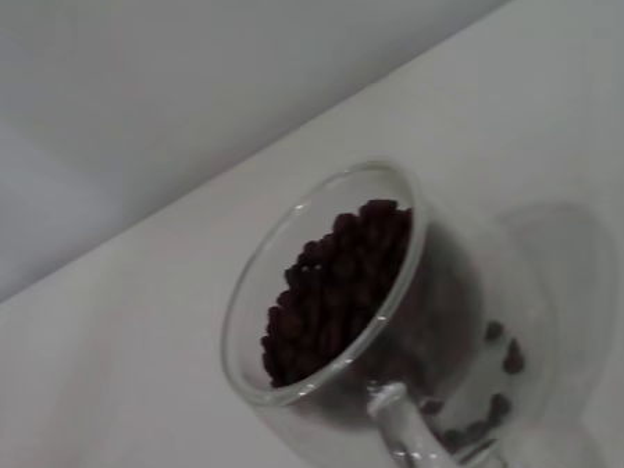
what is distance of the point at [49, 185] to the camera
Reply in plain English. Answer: The point at [49, 185] sits about 65.4 cm away.
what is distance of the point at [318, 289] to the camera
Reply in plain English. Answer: The point at [318, 289] sits about 28.7 cm away.
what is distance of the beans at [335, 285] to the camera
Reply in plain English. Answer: The beans at [335, 285] sits about 28.4 cm away.
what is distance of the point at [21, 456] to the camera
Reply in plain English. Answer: The point at [21, 456] sits about 57.8 cm away.
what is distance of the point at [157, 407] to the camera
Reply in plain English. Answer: The point at [157, 407] sits about 47.1 cm away.
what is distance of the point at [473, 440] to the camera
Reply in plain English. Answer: The point at [473, 440] sits about 27.5 cm away.
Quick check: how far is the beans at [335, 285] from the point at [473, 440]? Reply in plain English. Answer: Best guess: 6.8 cm.
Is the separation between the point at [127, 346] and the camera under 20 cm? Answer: no
